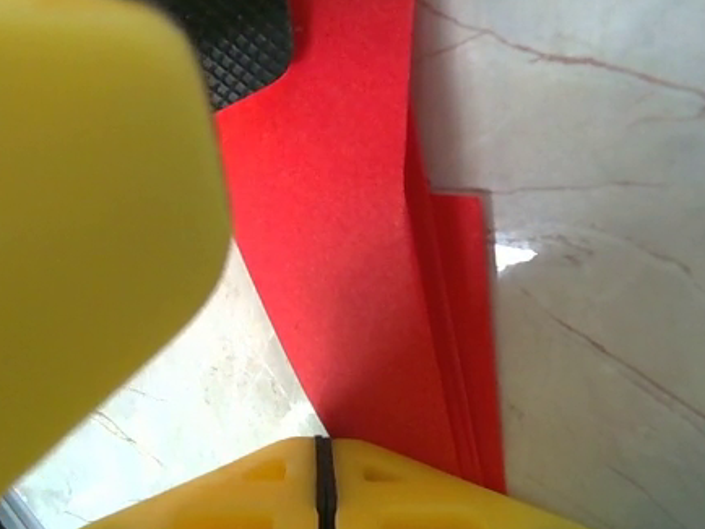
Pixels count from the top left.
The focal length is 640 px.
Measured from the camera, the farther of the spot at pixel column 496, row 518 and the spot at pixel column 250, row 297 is the spot at pixel column 250, row 297.
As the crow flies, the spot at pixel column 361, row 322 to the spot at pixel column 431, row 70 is 3 centimetres.
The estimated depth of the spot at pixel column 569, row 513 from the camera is 7 centimetres.
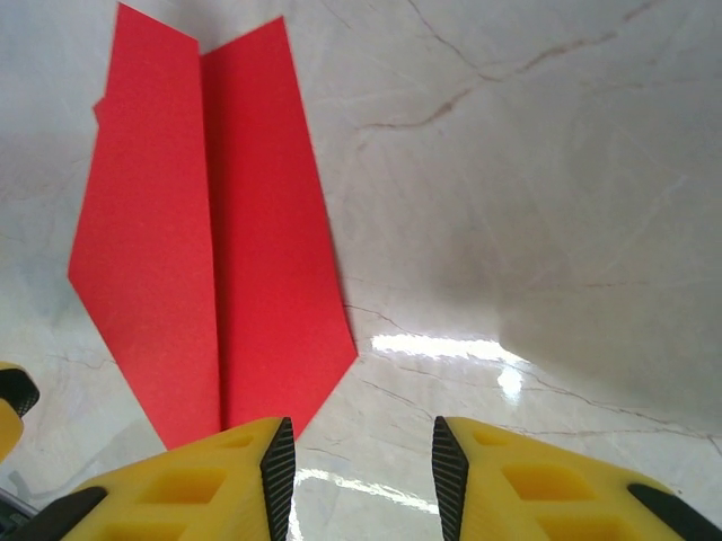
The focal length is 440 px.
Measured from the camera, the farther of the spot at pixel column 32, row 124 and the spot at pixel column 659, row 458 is the spot at pixel column 32, row 124.
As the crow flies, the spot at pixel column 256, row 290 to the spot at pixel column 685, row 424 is 12 centimetres.
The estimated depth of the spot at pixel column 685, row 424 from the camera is 9 centimetres.
